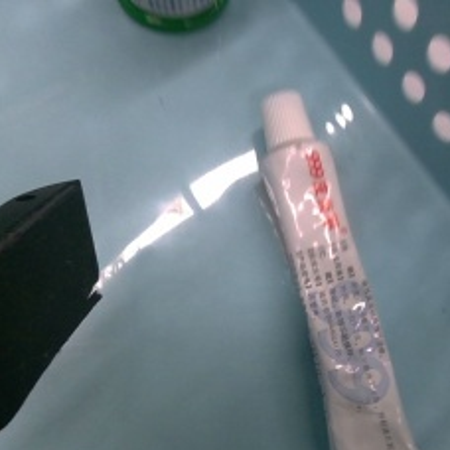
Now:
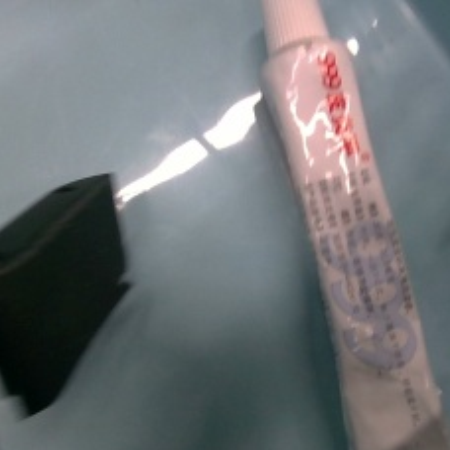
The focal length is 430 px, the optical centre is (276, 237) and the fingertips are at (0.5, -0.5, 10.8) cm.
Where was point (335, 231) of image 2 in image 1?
[321, 288]
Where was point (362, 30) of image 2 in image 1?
[341, 130]
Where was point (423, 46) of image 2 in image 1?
[389, 142]
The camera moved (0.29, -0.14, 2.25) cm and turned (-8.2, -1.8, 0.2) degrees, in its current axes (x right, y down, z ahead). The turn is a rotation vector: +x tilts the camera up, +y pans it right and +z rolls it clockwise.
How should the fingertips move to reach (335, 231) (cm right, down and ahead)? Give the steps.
In image 1: (321, 288)
Lens distortion: small
Corrected for the turn = (321, 288) rotated by (8.2, 1.8, -0.2) degrees = (334, 226)
Parallax in y = 226 − 231 = -5 px, too small to triangulate
Depth ≈ 9.0 cm
Right of the camera = (x − centre x) × depth / focal length = (335 − 276) × 9.0 / 430 = 1.2 cm
Down from the camera = (y − centre y) × depth / focal length = (231 − 237) × 9.0 / 430 = -0.1 cm
From the fingertips = (right, down, depth) − fingertips = (1.2, -0.1, 9.0) − (0.5, -0.5, 10.8) = (0.7, 0.4, -1.8) cm
Would the fingertips close on that exact spot? yes
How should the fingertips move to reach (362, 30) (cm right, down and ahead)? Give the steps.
In image 1: (341, 130)
Lens distortion: small
Corrected for the turn = (341, 130) rotated by (8.2, 1.8, -0.2) degrees = (358, 61)
Parallax in y = 61 − 30 = 31 px
Pixels from centre = 61 − 237 = -176 px
Depth = (focal length × move down − pixels from centre × move ahead) / parallax = (430 × (-0.14) − (-176) × 2.25) / 31 = (-60.2 − (-396)) / 31 = 335.8 / 31 = 10.8 cm
Right of the camera = (x − centre x) × depth / focal length = (362 − 276) × 10.8 / 430 = 2.2 cm
Down from the camera = (y − centre y) × depth / focal length = (30 − 237) × 10.8 / 430 = -5.2 cm
From the fingertips = (right, down, depth) − fingertips = (2.2, -5.2, 10.8) − (0.5, -0.5, 10.8) = (1.7, -4.7, 0.0) cm
Would the fingertips close on that exact spot? no
